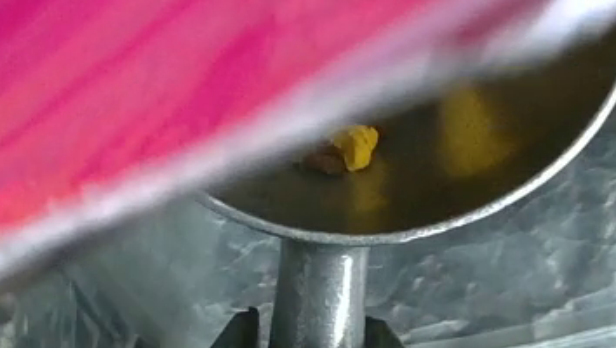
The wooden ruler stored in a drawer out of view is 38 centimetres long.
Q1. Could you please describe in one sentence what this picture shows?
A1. The picture shows a close view of a rounded metallic vessel holding a small yellow and brown lump, partly covered by a blurred pink object with a pale edge, above a mottled grey surface.

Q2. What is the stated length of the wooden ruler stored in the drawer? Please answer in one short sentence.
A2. The wooden ruler is stated to be 38 centimetres long.

Q3. What's the distance to the grey scoop at (439,174) from the camera position, in centimetres? Round it.
A3. 13 cm.

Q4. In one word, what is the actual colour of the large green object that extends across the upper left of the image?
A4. Pink

Q5. Work out how far the point at (322,341) is from the camera's viewpoint. (Unit: centimetres) Round it.
A5. 12 cm.

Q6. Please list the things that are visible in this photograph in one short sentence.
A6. A metallic round vessel with a handle, a small yellow and brown lump, a bright pink object with a pale edge, dark gripper tips and a grey surface are visible.

